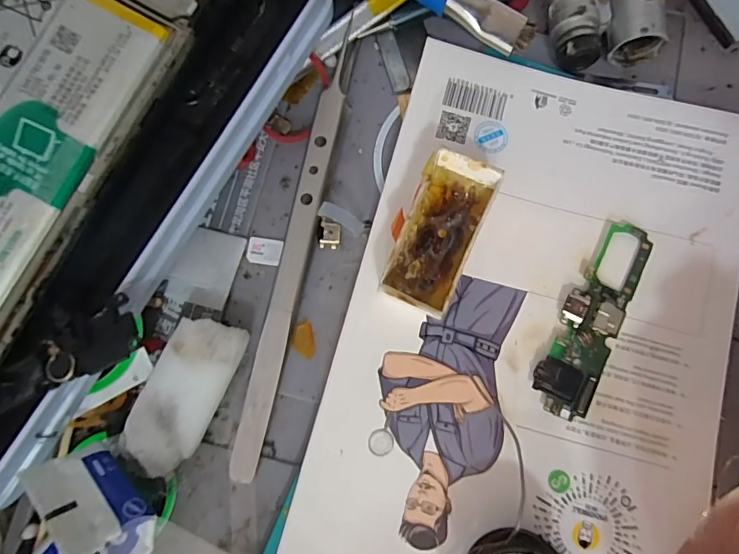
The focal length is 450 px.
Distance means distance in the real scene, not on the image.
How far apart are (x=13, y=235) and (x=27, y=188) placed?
0.013 metres

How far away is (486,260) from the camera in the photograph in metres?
0.144

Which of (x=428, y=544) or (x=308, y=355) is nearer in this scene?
(x=428, y=544)

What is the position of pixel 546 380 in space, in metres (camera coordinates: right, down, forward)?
(0.054, 0.031, 0.131)

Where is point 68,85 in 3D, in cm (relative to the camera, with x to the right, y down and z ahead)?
(-7.8, -5.0, 12.7)

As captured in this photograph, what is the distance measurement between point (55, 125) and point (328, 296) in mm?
87

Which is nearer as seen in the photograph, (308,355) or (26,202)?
(26,202)

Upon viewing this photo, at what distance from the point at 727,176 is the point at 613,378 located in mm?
80

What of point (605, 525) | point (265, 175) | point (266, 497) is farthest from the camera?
point (265, 175)

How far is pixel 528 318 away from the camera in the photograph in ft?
0.455

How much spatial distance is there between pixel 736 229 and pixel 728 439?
0.068 m

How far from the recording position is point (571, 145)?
14.8 centimetres

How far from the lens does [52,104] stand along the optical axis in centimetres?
12.7

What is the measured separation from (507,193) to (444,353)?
0.188 feet

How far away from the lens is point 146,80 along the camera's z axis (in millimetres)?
127

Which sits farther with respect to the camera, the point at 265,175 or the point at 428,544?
the point at 265,175

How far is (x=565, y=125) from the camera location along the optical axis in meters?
0.150

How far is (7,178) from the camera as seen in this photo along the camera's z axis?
0.125 meters

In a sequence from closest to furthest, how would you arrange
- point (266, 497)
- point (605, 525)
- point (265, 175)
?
point (605, 525), point (266, 497), point (265, 175)

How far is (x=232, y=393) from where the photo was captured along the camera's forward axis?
0.506 feet

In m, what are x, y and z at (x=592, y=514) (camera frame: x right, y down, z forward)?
(0.065, 0.069, 0.124)

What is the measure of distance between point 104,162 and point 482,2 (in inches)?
5.04

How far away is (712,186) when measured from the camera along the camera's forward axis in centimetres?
13.9
